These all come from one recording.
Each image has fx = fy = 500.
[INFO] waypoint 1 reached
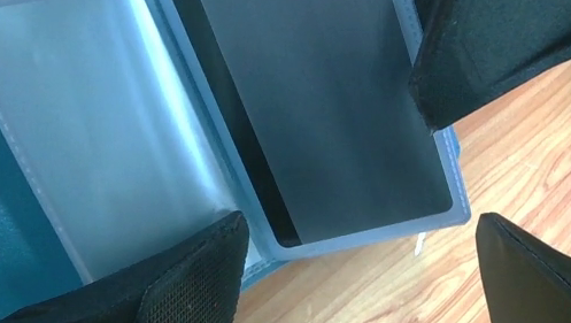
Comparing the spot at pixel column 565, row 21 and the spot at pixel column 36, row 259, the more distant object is the spot at pixel column 36, row 259.
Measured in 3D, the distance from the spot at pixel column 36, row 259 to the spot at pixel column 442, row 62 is 11.1 cm.
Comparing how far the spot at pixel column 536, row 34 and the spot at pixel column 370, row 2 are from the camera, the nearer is the spot at pixel column 536, row 34.
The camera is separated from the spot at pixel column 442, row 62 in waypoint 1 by 9.5 cm.
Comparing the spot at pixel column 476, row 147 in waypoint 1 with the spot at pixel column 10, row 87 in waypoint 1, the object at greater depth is the spot at pixel column 476, row 147 in waypoint 1.
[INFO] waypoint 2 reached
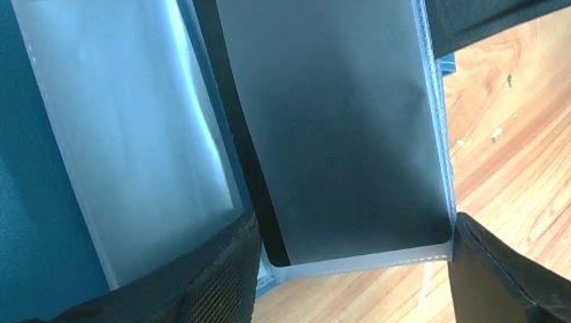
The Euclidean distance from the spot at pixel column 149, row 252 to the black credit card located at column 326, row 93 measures 6.0 cm.
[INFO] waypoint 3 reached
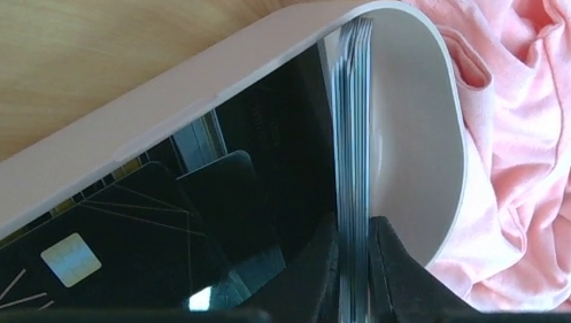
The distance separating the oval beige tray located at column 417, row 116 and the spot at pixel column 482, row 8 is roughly 6.2 cm.
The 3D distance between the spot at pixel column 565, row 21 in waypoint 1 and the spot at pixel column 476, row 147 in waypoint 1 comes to 10.9 cm.
